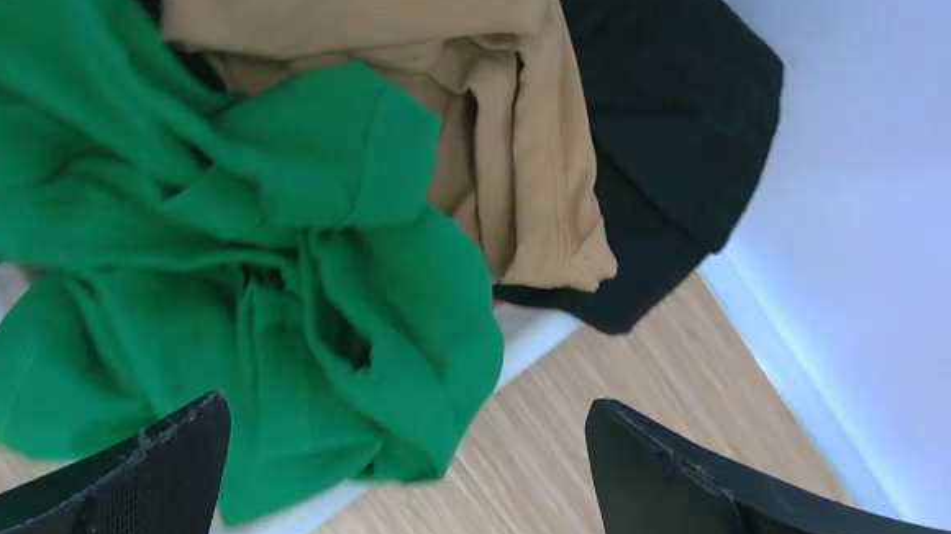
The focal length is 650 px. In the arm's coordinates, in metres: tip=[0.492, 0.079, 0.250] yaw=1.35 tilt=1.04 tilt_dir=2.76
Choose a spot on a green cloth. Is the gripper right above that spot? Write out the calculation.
Green cloth: at (246, 246)
Where the gripper would land: (352, 419)
Gap right in the picture ≈ -0.039 m
Gap up in the picture ≈ 0.063 m
Picture right, in the arm's axes = (cos(yaw), sin(yaw)) = (cos(1.35), sin(1.35)) = (0.219, 0.976)
Picture up, in the arm's axes = (-sin(yaw), cos(yaw)) = (-0.976, 0.219)
Move = gap right × picture right + gap up × picture up = -0.039 × (0.219, 0.976) + 0.063 × (-0.976, 0.219) = (-0.070, -0.024) m
New position = tip + move = (0.492, 0.079) + (-0.070, -0.024) = (0.422, 0.055) m
Length of the move = √((-0.070)² + (-0.024)²) = 0.074 m
Lined up (within 0.02 m)? 0.074 ≥ 0.02, so no
